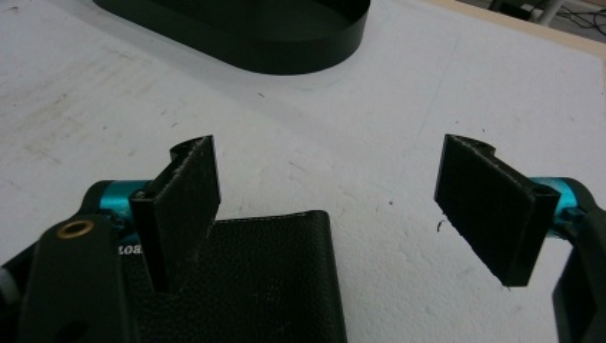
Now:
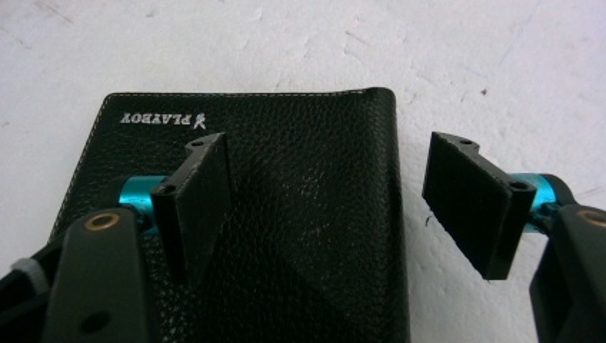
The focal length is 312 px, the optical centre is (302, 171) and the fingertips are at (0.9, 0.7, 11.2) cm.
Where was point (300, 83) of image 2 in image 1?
[258, 206]
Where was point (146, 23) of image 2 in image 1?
[128, 161]
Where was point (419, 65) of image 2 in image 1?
[344, 185]
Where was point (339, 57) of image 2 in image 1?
[286, 183]
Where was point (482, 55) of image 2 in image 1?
[387, 174]
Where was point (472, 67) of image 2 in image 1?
[381, 185]
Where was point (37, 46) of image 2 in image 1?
[28, 186]
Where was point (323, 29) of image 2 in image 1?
[272, 160]
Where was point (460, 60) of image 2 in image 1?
[373, 180]
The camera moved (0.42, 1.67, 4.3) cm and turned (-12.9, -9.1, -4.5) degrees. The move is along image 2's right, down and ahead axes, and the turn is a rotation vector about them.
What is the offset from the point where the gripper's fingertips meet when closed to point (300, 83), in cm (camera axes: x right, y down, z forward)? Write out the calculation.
In image 1: (258, 206)
Lens distortion: small
Without the rotation = (258, 206) rotated by (12.9, 9.1, 4.5) degrees = (308, 134)
Shift in y = 134 - 83 = 51 px
Pixels from centre = 134 - 171 = -37 px
Depth = (focal length × move down - pixels from centre × move ahead) / shift = (312 × 1.67 - (-37) × 4.3) / 51 = (521.04 - (-159.1)) / 51 = 680.14 / 51 = 13.3 cm
Right of the camera = (x - centre x) × depth / focal length = (300 - 302) × 13.3 / 312 = -0.1 cm
Down from the camera = (y - centre y) × depth / focal length = (83 - 171) × 13.3 / 312 = -3.8 cm
Offset = (right, down, depth) - fingertips = (-0.1, -3.8, 13.3) - (0.9, 0.7, 11.2) = (-1.0, -4.5, 2.1) cm
Is that point where the fingertips would close? no
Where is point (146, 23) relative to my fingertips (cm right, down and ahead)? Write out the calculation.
In image 1: (128, 161)
Lens distortion: small
Without the rotation = (128, 161) rotated by (12.9, 9.1, 4.5) degrees = (187, 81)
Shift in y = 81 - 23 = 58 px
Pixels from centre = 81 - 171 = -90 px
Depth = (focal length × move down - pixels from centre × move ahead) / shift = (312 × 1.67 - (-90) × 4.3) / 58 = (521.04 - (-387)) / 58 = 908.04 / 58 = 15.7 cm
Right of the camera = (x - centre x) × depth / focal length = (146 - 302) × 15.7 / 312 = -7.8 cm
Down from the camera = (y - centre y) × depth / focal length = (23 - 171) × 15.7 / 312 = -7.4 cm
Offset = (right, down, depth) - fingertips = (-7.8, -7.4, 15.7) - (0.9, 0.7, 11.2) = (-8.7, -8.1, 4.5) cm
Is that point where the fingertips would close? no
